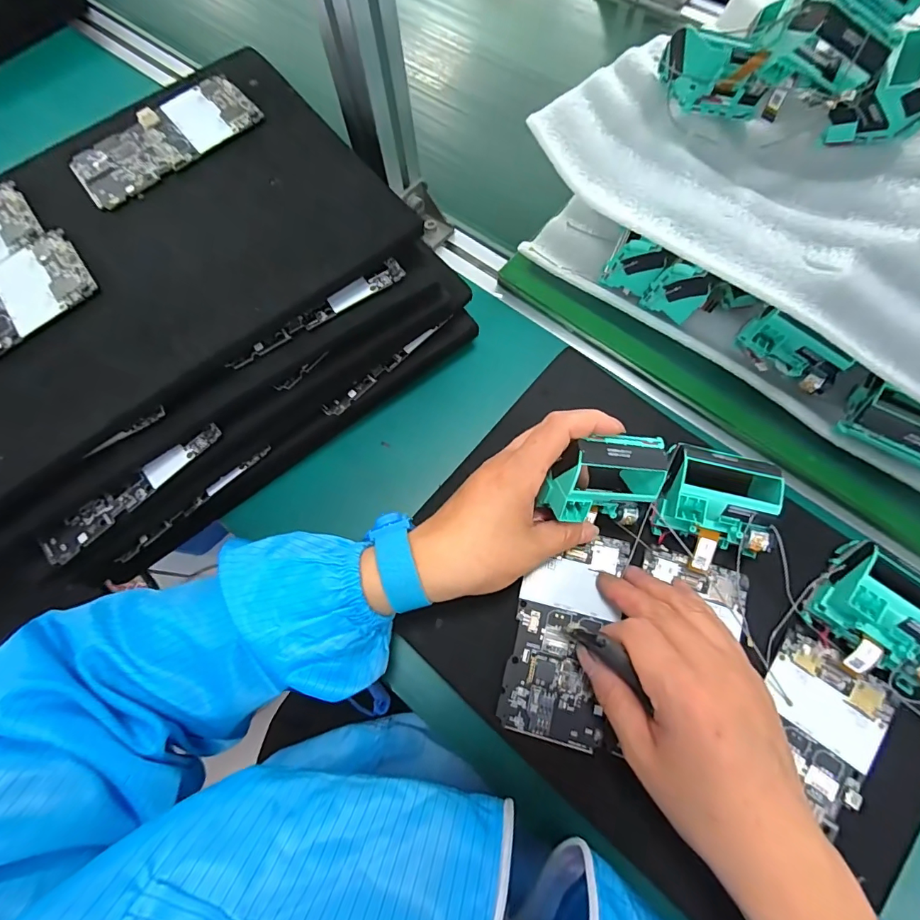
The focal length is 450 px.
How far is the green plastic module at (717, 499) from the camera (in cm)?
29.5
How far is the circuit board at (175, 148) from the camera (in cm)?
32.6
